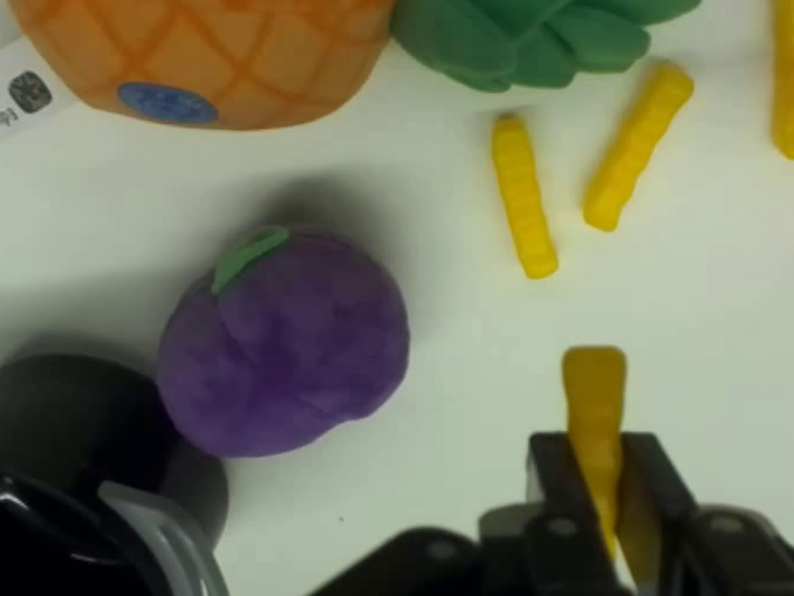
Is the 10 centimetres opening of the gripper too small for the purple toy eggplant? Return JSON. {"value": false}
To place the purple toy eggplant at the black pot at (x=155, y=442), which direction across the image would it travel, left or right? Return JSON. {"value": "left"}
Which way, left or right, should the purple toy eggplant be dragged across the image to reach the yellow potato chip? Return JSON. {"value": "right"}
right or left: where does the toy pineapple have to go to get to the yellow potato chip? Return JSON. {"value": "right"}
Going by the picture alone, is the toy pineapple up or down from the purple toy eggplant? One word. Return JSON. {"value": "up"}
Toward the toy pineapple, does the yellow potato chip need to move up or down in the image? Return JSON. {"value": "up"}
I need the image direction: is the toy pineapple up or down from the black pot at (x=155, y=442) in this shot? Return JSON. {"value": "up"}
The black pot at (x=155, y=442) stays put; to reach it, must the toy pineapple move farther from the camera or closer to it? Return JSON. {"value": "farther"}
